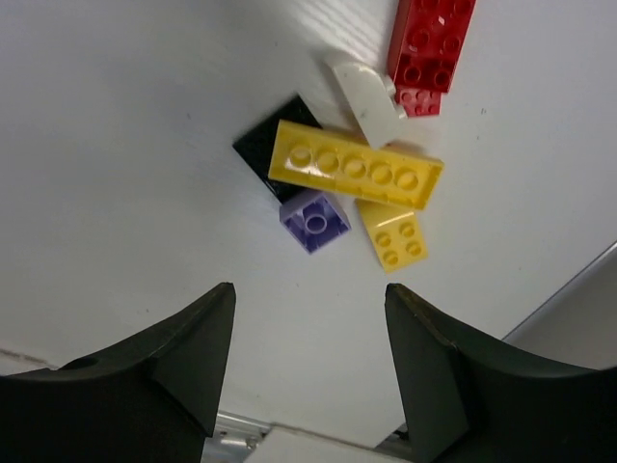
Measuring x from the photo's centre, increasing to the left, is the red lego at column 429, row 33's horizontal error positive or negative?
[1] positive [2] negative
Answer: 2
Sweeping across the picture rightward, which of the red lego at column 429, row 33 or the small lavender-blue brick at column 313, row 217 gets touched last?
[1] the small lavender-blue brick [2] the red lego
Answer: 2
